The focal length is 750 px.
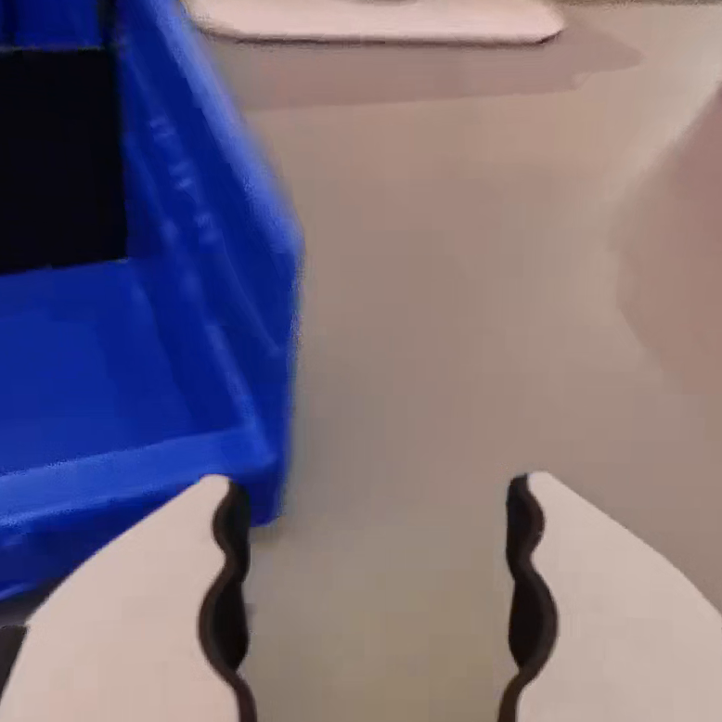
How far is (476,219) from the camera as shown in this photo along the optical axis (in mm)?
368

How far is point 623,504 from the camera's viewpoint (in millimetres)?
252

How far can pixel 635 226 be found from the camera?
38.1cm

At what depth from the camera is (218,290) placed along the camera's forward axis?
20.5cm

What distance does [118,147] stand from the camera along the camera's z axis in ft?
0.917

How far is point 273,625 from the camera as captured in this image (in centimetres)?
20.4

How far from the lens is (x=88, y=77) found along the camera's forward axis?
260mm

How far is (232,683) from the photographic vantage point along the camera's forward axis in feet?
0.268
